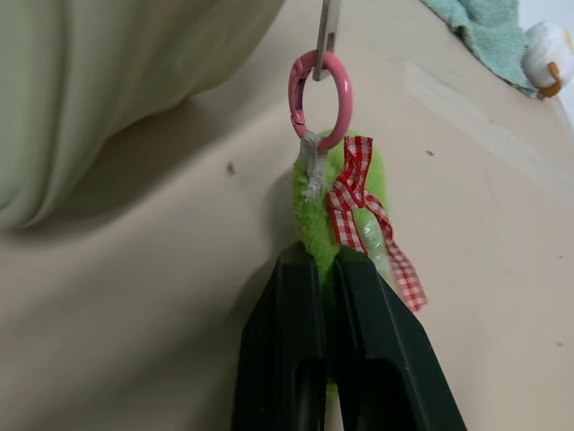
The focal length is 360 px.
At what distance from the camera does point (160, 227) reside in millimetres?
99

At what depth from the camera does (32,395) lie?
0.069 meters

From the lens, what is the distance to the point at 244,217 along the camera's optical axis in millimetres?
116

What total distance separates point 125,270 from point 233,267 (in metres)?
0.029

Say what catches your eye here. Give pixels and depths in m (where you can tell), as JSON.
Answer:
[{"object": "pink ring", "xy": [320, 85]}, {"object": "green plush keychain", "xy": [341, 202], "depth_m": 0.095}]

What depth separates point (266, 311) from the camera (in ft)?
0.230

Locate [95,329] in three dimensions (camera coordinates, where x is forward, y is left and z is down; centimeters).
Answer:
(7.9, 4.2, 2.6)

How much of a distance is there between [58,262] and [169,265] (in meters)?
0.026

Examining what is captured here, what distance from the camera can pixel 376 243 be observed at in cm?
10.0

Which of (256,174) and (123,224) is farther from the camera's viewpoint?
(256,174)

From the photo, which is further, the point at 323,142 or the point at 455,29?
the point at 455,29

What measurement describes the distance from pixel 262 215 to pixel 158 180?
35 mm

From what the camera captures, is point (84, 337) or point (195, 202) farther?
point (195, 202)

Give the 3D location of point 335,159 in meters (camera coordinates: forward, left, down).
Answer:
(0.105, -0.016, -0.016)

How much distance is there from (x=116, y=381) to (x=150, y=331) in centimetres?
1.2

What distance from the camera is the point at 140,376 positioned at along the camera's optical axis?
78mm

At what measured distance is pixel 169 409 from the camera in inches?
3.02

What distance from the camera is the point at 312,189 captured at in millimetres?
93
